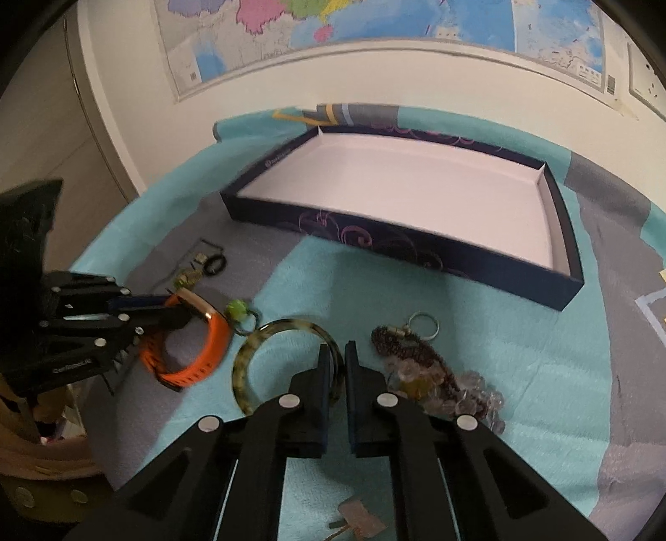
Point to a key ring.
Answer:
(430, 372)

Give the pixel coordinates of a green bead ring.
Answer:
[238,311]

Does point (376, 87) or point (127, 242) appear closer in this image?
point (127, 242)

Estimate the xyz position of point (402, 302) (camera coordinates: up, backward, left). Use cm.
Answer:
(-1.9, -14.9, -4.2)

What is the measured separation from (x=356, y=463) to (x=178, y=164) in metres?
0.991

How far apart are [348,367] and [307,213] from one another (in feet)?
0.390

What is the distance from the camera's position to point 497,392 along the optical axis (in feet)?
0.327

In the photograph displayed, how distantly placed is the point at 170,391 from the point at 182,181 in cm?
35.8

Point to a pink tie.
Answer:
(359,523)

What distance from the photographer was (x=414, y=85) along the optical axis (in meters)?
0.284

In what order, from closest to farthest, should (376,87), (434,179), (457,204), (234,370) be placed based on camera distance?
(234,370)
(457,204)
(434,179)
(376,87)

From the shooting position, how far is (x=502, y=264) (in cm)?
12.7

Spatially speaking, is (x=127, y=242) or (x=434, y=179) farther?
(x=127, y=242)

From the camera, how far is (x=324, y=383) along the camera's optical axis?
0.088m

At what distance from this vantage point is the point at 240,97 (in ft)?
1.436

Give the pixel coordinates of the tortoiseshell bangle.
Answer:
(245, 359)

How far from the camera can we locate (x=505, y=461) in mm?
42

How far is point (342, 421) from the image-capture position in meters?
0.108

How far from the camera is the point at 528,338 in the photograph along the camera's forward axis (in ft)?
0.379

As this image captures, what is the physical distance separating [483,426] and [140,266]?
306 mm

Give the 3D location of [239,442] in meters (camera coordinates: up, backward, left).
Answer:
(-0.052, -0.061, 0.029)
